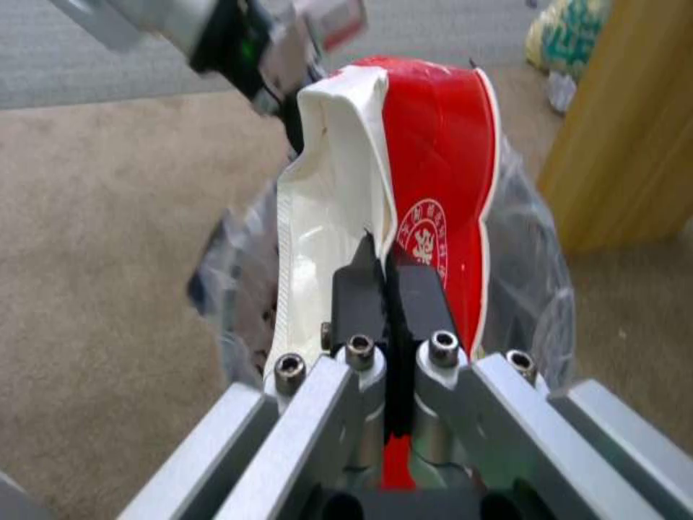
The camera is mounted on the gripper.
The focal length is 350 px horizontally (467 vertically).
Tell me how far into the scene the point at column 66, row 343 sits, measured from the camera. (in mm)
601 mm
How much distance lies between the point at column 524, row 74 and the point at column 66, row 343, point to point? (in mm)
1279 mm
Please tell me the depth of the point at column 678, row 295 as seen from the camera. (in mm)
667 mm
